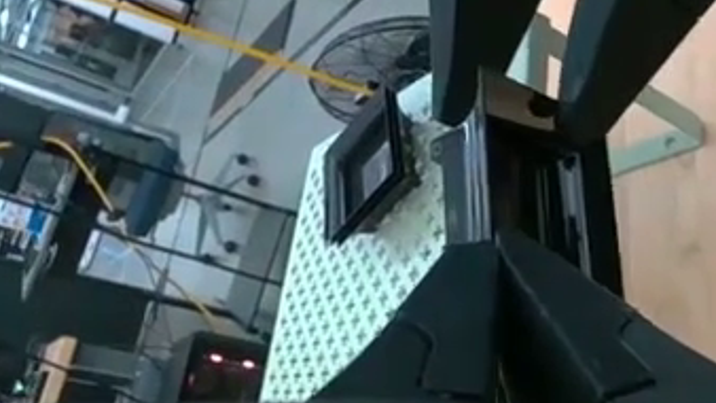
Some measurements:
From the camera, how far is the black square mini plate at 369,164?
33.8 centimeters
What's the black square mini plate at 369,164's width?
6.3 centimeters
